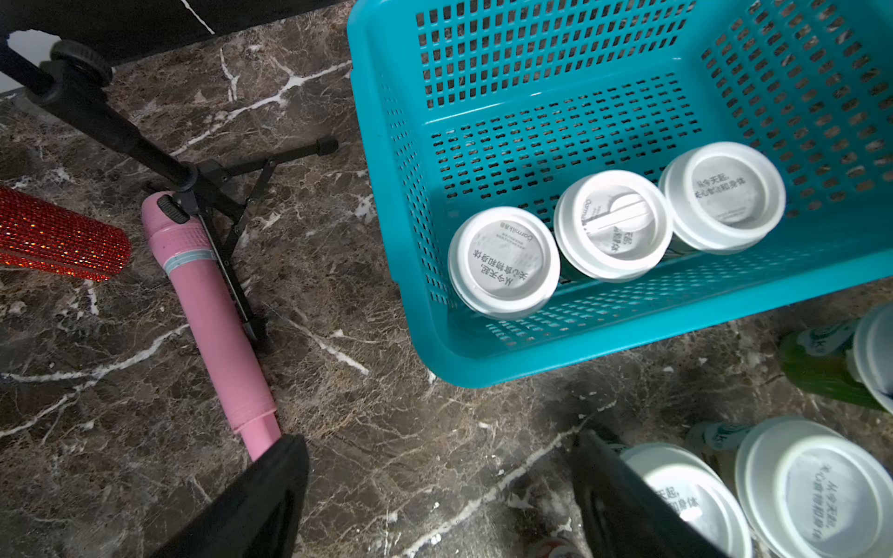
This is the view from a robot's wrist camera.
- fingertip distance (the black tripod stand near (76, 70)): 23.8 cm
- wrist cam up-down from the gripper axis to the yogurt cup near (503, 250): 0.5 cm up
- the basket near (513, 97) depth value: 31.3 cm
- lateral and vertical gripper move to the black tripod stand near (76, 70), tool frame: 18.1 cm to the left / 10.1 cm up
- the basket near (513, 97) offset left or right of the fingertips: 7.5 cm to the right
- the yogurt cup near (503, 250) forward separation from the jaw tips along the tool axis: 13.0 cm
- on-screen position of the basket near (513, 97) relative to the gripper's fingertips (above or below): Above
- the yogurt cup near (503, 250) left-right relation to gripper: Right
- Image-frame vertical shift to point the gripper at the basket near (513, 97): Up
